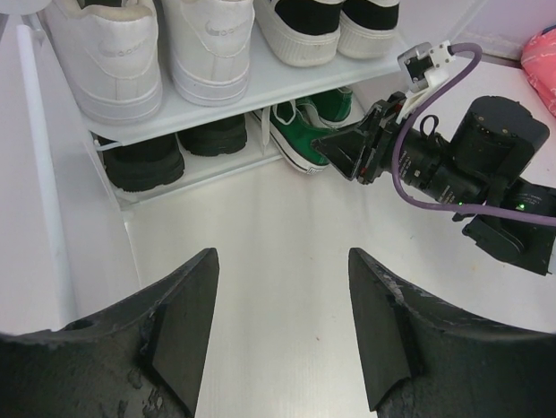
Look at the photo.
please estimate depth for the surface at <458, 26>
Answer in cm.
38.1 cm.

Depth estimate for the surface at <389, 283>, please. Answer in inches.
Maybe 4.0 in.

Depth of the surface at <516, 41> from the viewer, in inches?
28.6 in or so.

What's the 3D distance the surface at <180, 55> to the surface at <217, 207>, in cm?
About 21.8 cm apart.

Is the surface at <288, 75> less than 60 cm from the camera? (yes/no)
Yes.

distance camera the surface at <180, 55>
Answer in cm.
29.2 cm or so.

